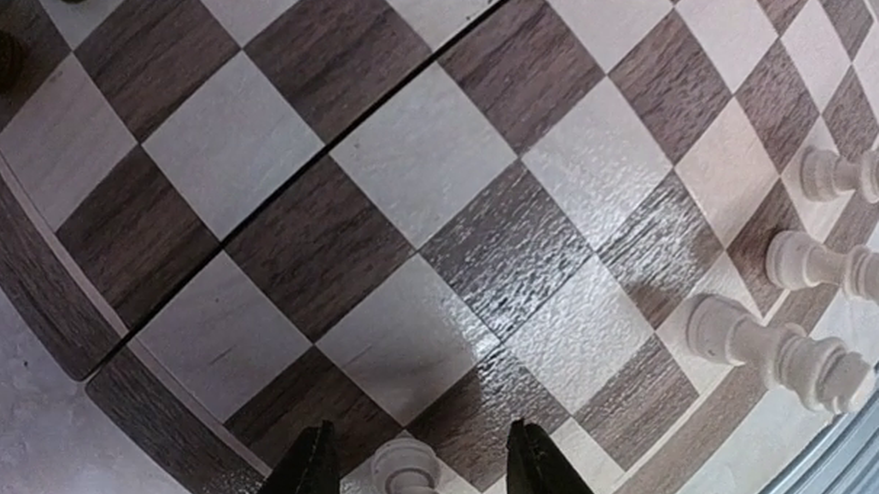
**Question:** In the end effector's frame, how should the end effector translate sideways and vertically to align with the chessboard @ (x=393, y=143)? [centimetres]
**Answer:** left by 0.6 cm; up by 4.9 cm

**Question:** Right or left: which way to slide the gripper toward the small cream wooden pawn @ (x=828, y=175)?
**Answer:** right

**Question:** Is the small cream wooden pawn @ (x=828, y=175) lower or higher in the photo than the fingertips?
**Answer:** higher

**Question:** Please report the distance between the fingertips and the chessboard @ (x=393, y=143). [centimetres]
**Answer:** 6.4 cm

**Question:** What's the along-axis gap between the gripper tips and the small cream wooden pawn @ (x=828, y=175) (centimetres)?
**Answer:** 4.5 cm

